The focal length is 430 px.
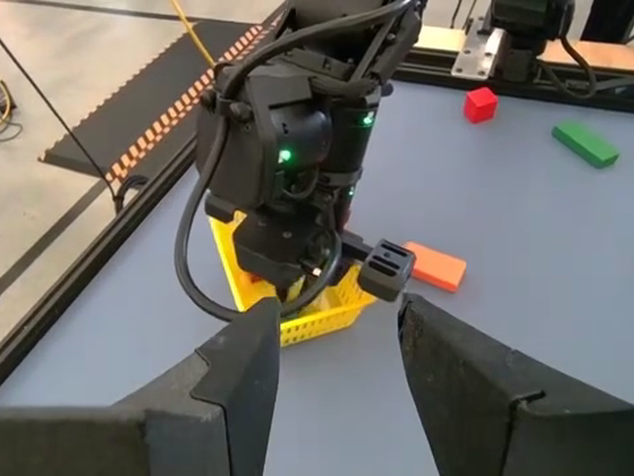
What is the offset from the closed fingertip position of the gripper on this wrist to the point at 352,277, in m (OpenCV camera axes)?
(0.025, 0.015, 0.279)

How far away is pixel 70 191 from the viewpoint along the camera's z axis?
1938 mm

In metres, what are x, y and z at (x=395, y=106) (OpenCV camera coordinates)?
(0.114, -0.192, 0.631)

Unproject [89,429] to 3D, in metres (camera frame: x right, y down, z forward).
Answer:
(-0.019, 0.016, 0.034)

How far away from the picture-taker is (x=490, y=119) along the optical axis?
589mm

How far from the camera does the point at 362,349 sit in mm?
398

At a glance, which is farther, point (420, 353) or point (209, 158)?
point (209, 158)

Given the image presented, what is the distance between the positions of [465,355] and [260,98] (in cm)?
19.2

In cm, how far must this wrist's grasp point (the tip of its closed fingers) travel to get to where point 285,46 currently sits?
18.6

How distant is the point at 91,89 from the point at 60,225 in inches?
42.46

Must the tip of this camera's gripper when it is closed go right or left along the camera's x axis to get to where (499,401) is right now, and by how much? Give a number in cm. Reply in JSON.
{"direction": "right", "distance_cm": 2.0}

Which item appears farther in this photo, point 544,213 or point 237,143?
point 544,213

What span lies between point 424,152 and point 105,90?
8.040 feet

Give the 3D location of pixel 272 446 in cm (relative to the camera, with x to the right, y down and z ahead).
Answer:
(-3.7, 17.3, 35.2)

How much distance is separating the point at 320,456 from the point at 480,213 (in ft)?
1.012

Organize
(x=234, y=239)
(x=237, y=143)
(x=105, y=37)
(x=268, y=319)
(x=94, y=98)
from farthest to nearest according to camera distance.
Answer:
(x=105, y=37) → (x=94, y=98) → (x=234, y=239) → (x=237, y=143) → (x=268, y=319)

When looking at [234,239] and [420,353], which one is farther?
[234,239]

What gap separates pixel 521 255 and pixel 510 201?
77 millimetres

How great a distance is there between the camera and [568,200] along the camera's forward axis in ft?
1.601

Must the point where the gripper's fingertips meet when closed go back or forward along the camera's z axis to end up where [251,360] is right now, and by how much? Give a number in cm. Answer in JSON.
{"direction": "back", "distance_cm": 3.8}

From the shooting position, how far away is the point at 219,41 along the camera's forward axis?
2.688m

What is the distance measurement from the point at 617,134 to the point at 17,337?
73.6 centimetres

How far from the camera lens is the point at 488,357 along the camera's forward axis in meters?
0.071

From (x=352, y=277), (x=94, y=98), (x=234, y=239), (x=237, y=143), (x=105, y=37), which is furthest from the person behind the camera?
(x=105, y=37)

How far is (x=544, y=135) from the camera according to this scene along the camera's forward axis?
0.559m

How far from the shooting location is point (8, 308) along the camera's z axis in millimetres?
1542

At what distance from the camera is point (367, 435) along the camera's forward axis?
1.154ft
